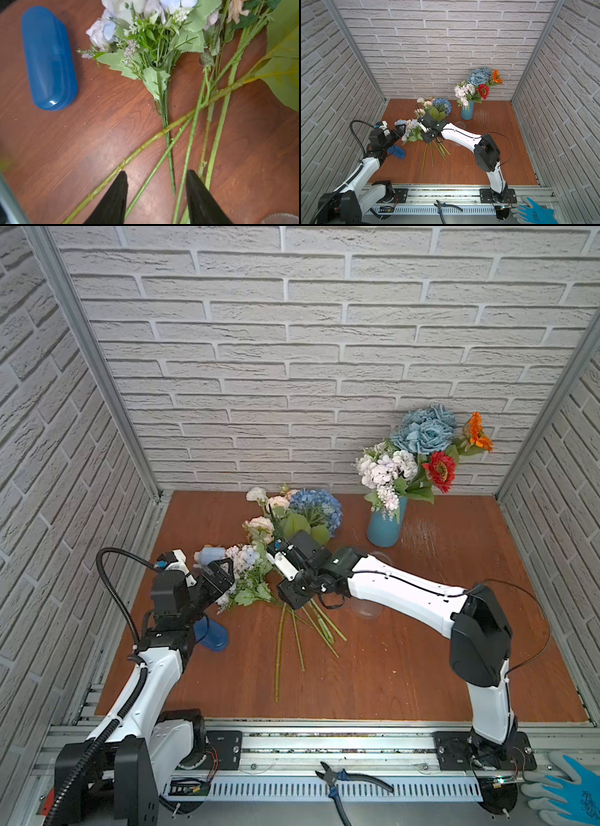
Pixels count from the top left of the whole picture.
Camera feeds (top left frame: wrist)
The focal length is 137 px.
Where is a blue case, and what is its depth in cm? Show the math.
Pixel: (48, 57)
Endpoints: (39, 6), (58, 110)
Span in pixels = √((58 - 39)² + (110 - 6)²) = 106 px
Actual span ≈ 16.0 cm
Distance = focal length · actual span / span in pixels = 137 · 16.0 / 106 = 20.7 cm
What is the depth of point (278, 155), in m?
0.197
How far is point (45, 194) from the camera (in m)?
0.227
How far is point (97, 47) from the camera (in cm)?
20.9
